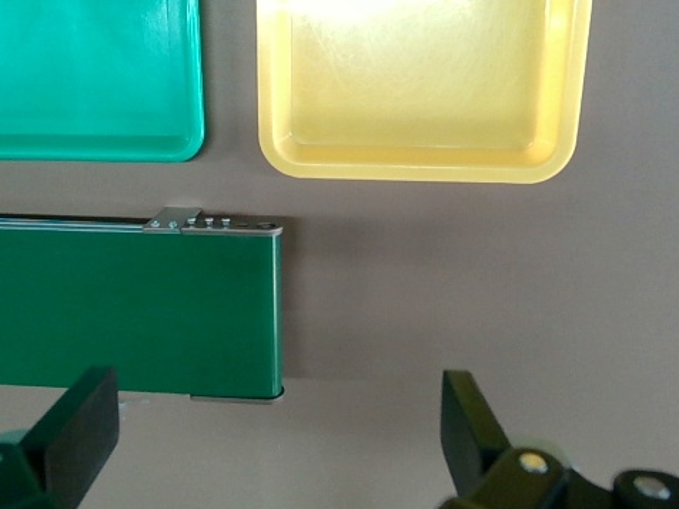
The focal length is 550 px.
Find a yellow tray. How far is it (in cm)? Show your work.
Position in the image: (432, 10)
Opposite edges: (257, 11), (591, 11)
Apparent span = 591 - 257 = 334 px
Real span ≈ 26.4 cm
Distance = focal length · real span / apparent span = 550 · 26.4 / 334 = 43.5 cm
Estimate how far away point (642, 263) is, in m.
0.499
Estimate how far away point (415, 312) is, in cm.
52.6
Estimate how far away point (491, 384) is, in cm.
53.8
